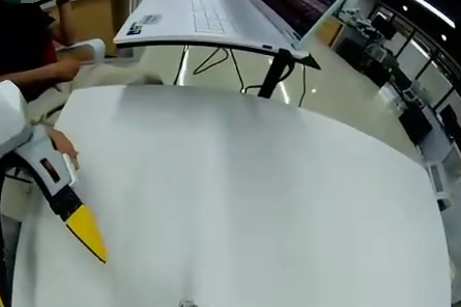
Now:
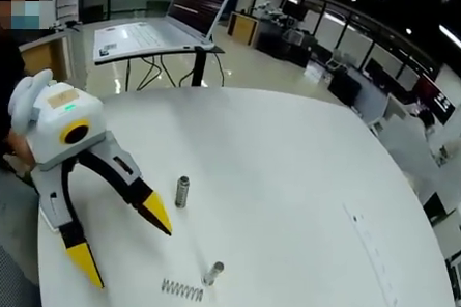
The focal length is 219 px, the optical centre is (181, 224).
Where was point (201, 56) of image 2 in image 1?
[283, 56]
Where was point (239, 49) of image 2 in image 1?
[319, 48]
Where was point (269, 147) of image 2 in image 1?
[335, 232]
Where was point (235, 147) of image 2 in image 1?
[293, 227]
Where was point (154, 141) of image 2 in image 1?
[182, 190]
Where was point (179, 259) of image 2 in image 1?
out of view
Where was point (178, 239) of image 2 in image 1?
out of view
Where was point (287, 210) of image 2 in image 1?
out of view
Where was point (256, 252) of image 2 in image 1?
out of view
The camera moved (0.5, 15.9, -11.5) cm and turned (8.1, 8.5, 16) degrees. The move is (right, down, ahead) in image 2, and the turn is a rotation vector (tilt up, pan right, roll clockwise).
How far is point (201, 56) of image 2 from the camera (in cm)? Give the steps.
Match in image 1: (283, 56)
Lens distortion: too large to triangulate
Estimated depth: about 54.2 cm
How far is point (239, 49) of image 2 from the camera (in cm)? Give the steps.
Match in image 1: (319, 48)
Lens distortion: too large to triangulate
Estimated depth: about 323.2 cm
